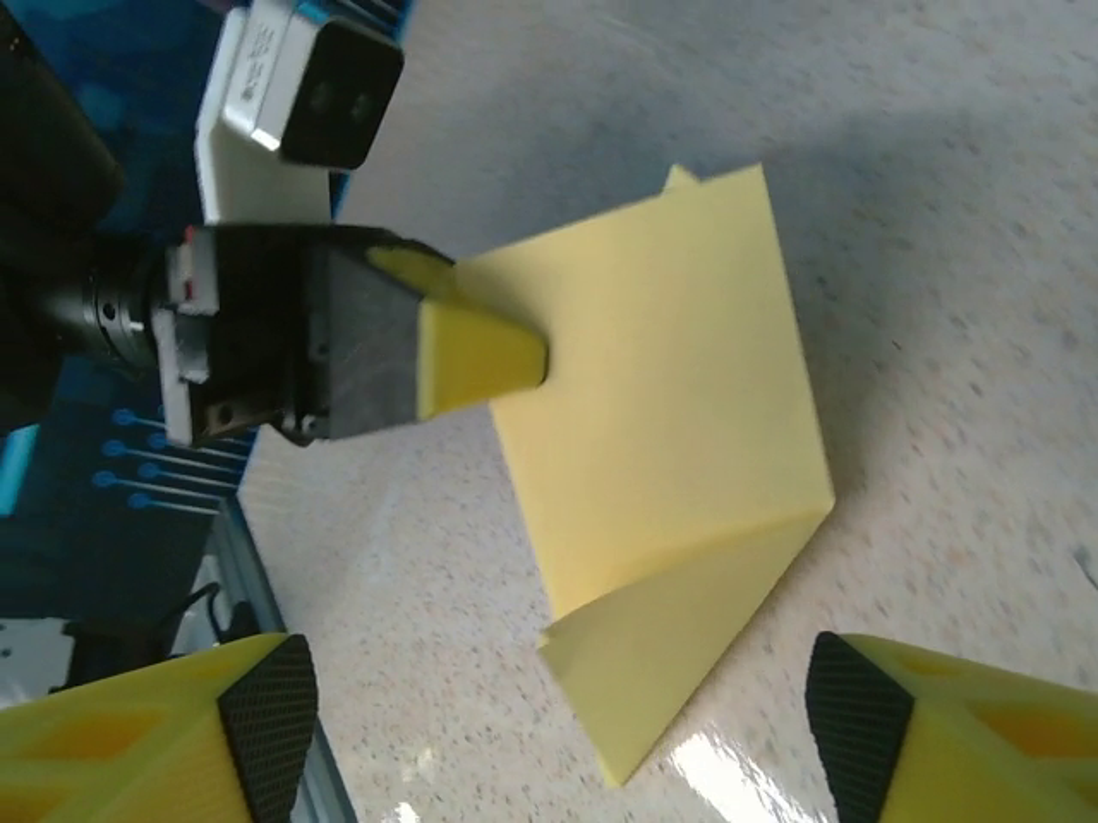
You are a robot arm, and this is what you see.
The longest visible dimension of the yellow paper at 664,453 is 14.4 cm.
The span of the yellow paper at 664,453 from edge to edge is 9.1 cm.
